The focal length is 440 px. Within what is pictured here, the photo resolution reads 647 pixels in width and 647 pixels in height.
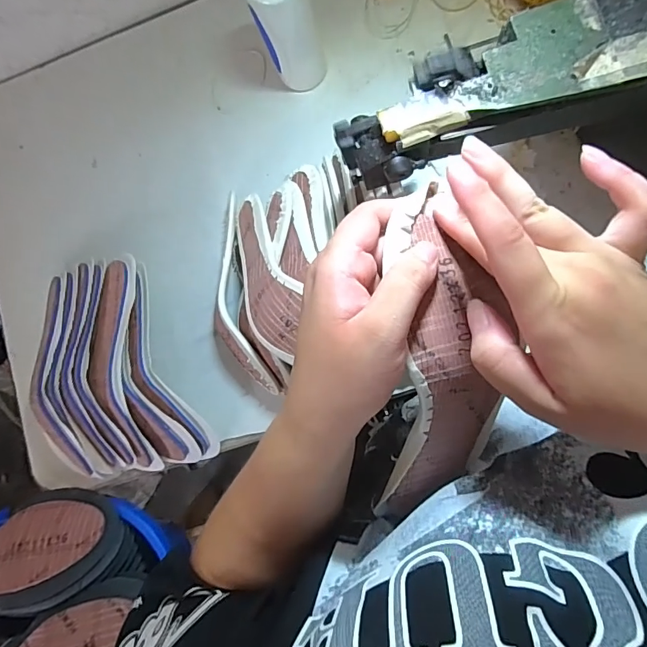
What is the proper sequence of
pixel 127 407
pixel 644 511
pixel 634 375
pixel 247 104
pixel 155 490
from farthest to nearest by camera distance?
pixel 155 490
pixel 247 104
pixel 127 407
pixel 644 511
pixel 634 375

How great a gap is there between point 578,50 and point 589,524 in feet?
0.919

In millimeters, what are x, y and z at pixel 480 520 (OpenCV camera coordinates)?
(84, 102, 233)

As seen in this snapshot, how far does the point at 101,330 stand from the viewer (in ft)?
1.586

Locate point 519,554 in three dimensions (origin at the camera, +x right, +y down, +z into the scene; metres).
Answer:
(0.095, 0.110, 0.214)

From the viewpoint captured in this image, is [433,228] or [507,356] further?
[433,228]

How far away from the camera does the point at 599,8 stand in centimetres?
25.7

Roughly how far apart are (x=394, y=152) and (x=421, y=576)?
0.255 meters

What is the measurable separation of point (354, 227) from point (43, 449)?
0.496 m

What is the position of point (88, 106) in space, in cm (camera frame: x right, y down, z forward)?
(-28.6, -26.8, 53.5)

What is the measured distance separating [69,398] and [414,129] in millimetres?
422

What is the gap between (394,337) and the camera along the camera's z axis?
20.5 centimetres

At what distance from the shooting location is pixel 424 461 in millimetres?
284

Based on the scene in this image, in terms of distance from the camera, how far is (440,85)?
0.269 meters

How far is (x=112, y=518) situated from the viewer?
525mm

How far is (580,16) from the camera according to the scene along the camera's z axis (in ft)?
0.853

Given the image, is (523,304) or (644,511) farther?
(644,511)

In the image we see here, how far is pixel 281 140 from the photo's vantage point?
0.495m

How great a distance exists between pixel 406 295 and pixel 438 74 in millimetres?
164

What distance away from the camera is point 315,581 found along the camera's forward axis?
26.9 cm

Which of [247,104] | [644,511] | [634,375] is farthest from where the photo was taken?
[247,104]

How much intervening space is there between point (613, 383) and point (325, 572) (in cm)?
19.7

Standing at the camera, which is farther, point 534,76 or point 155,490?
point 155,490
